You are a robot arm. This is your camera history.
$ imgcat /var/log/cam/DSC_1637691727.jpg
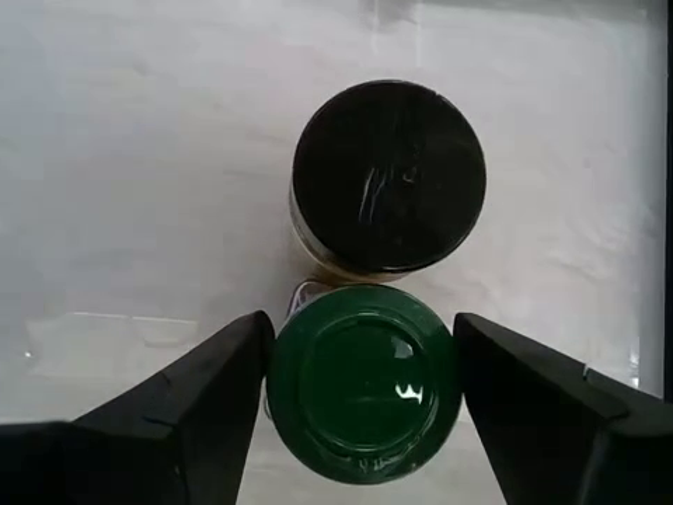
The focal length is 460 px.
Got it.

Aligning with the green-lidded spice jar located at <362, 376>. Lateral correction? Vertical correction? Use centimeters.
left: 0.2; down: 0.2

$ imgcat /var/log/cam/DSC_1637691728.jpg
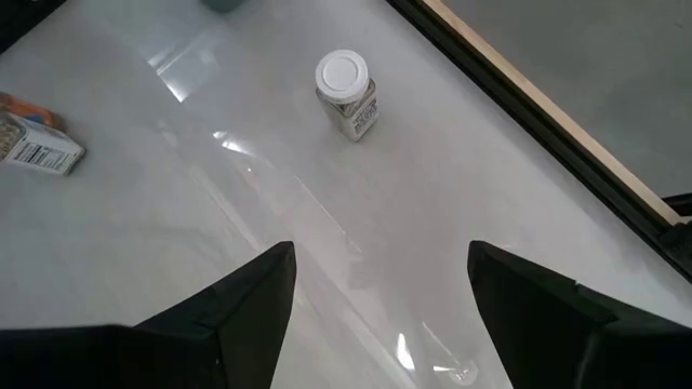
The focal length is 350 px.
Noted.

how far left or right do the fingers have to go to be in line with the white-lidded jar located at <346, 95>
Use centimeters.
left: 1.6

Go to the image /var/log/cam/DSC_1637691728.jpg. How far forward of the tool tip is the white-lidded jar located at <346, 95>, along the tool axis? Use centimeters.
20.5

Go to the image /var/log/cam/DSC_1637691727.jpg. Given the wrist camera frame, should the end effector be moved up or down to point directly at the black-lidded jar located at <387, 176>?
up

